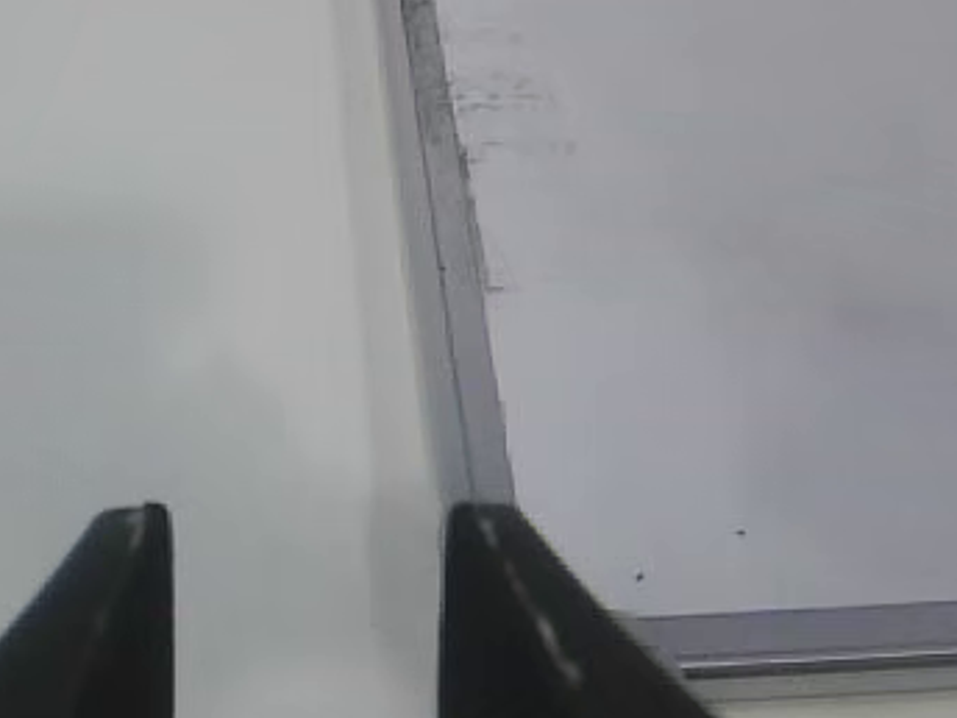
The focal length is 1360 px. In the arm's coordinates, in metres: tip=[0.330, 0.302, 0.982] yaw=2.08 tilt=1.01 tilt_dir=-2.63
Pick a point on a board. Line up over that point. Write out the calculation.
Board: pixel (727, 321)
Spot straight below the gripper: below the image
Gap right in the image: about 0.117 m
Gap up in the image: about 0.159 m
Image right, in the arm's axes = (cos(yaw), sin(yaw)) = (cos(2.08), sin(2.08)) = (-0.487, 0.873)
Image up, in the arm's axes = (-sin(yaw), cos(yaw)) = (-0.873, -0.487)
Move = gap right * image right + gap up * image up = 0.117 * (-0.487, 0.873) + 0.159 * (-0.873, -0.487) = (-0.196, 0.025) m
Target = tip + move = (0.330, 0.302) + (-0.196, 0.025) = (0.134, 0.327) m
Distance to move = sqrt((-0.196)^2 + 0.025^2) = 0.198 m
Lined up already (within 0.02 m)? 0.198 >= 0.02, so no
